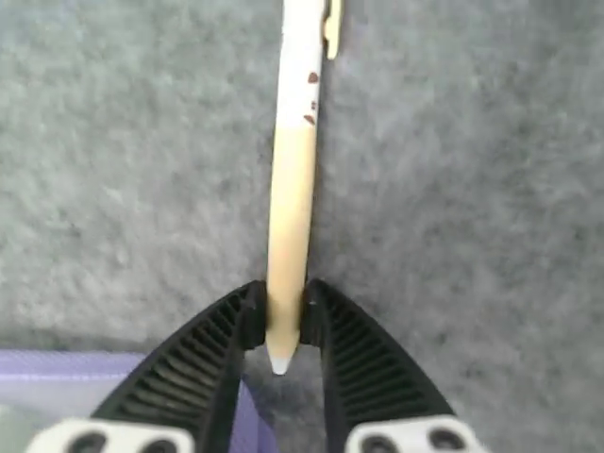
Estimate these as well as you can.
Between the spot at pixel (88, 368) and the cream pen seen at (294, 170), how far is it? (in centimetres) Tell me briefly.
Approximately 8.2 cm.
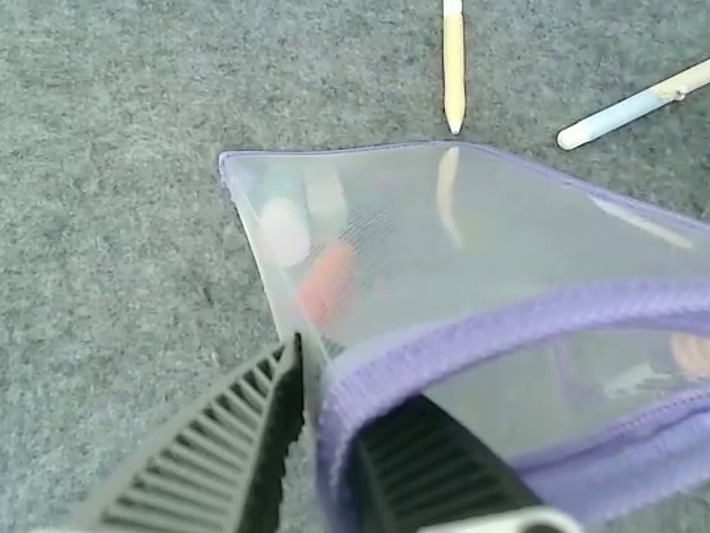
Between the blue-and-cream marker seen at (658, 96) and the yellow pen seen at (456, 34), how far is it? (in centimetres) Tell me briefly.
Approximately 11.7 cm.
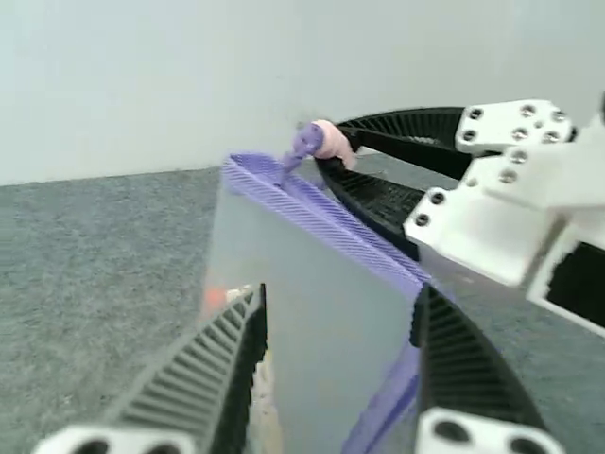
Between the spot at pixel (593, 206) and the spot at pixel (89, 185), how far is it? (in centimetres) Tell me briefly.
Approximately 50.5 cm.
